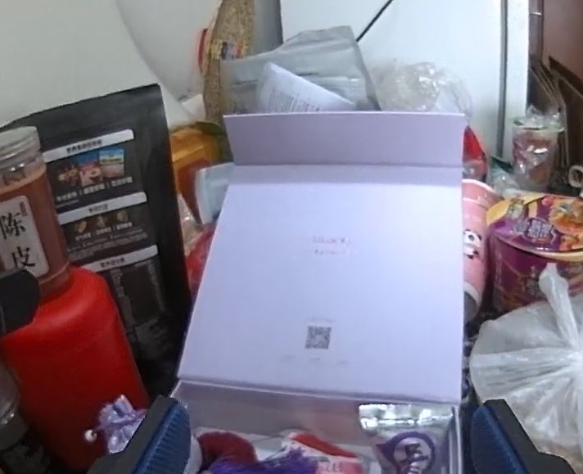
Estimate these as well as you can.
Operator: How far back from the lens is the point at (381, 358), in centimetres?
Robot: 36.4
Operator: Depth-wise, how much farther is the point at (440, 20) than the point at (373, 214), in centimetres?
Robot: 45.0
Operator: Camera distance of the point at (422, 160), in centimetres?
Robot: 45.4
Operator: Depth-wise, how much farther is the point at (362, 332) than the point at (115, 417), in centimetres?
Robot: 7.0
Operator: What is the depth value of the point at (354, 331), in centimetres?
Robot: 38.1
Operator: Distance of the point at (440, 20) relative to the point at (354, 331), in centimetres?
Robot: 74.7
